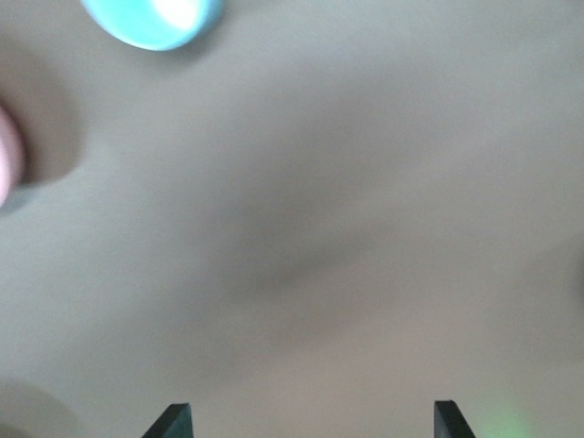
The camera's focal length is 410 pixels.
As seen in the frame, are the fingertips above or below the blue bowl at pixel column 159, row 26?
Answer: below
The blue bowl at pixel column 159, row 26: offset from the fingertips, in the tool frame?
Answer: left by 12.9 cm, up by 22.0 cm, forward by 18.0 cm
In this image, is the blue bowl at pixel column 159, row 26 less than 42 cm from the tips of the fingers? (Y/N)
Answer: Y
